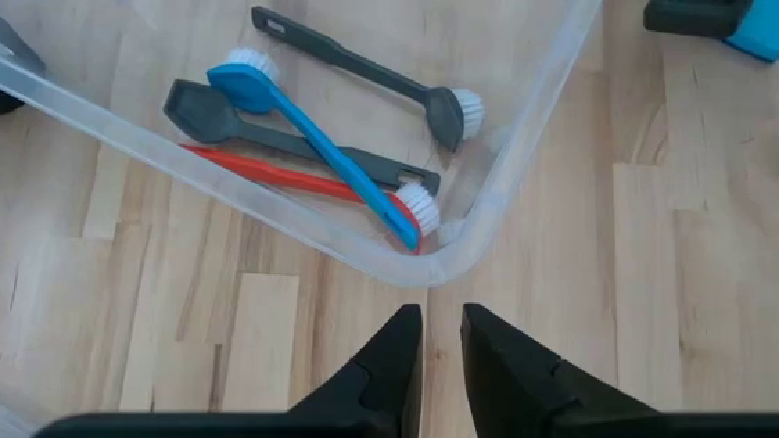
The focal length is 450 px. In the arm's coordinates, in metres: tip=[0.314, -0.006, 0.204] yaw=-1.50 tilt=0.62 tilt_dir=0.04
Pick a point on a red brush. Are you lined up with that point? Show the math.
Red brush: pixel (311, 186)
Where the gripper would land if lowered straight down: (414, 358)
Gap right in the image ≈ -0.074 m
Gap up in the image ≈ 0.119 m
Image right, in the arm's axes = (cos(yaw), sin(yaw)) = (cos(-1.50), sin(-1.50)) = (0.071, -0.997)
Image up, in the arm's axes = (-sin(yaw), cos(yaw)) = (0.997, 0.071)
Move = gap right × image right + gap up × image up = -0.074 × (0.071, -0.997) + 0.119 × (0.997, 0.071) = (0.113, 0.082) m
Target = tip + move = (0.314, -0.006) + (0.113, 0.082) = (0.427, 0.076) m
Distance to move = √(0.113² + 0.082²) = 0.140 m
Lined up (within 0.02 m)? 0.140 ≥ 0.02, so no
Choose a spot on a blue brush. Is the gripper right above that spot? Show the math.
Blue brush: pixel (320, 149)
Where the gripper would land if lowered straight down: (414, 358)
Gap right in the image ≈ -0.065 m
Gap up in the image ≈ 0.140 m
Image right, in the arm's axes = (cos(yaw), sin(yaw)) = (cos(-1.50), sin(-1.50)) = (0.071, -0.997)
Image up, in the arm's axes = (-sin(yaw), cos(yaw)) = (0.997, 0.071)
Move = gap right × image right + gap up × image up = -0.065 × (0.071, -0.997) + 0.140 × (0.997, 0.071) = (0.135, 0.075) m
Target = tip + move = (0.314, -0.006) + (0.135, 0.075) = (0.449, 0.069) m
Distance to move = √(0.135² + 0.075²) = 0.154 m
Lined up (within 0.02 m)? 0.154 ≥ 0.02, so no
